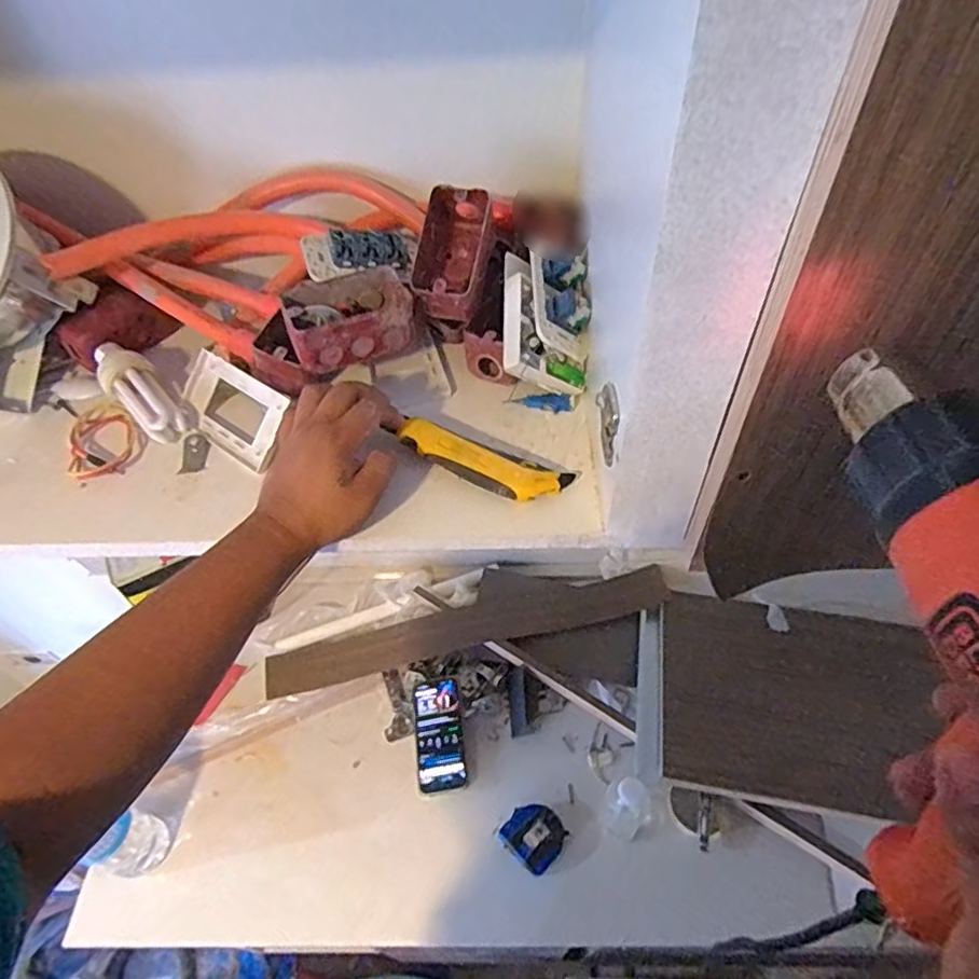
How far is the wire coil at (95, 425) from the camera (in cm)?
56.8
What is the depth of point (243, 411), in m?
0.556
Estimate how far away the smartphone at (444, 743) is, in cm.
98.1
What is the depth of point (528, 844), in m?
0.864
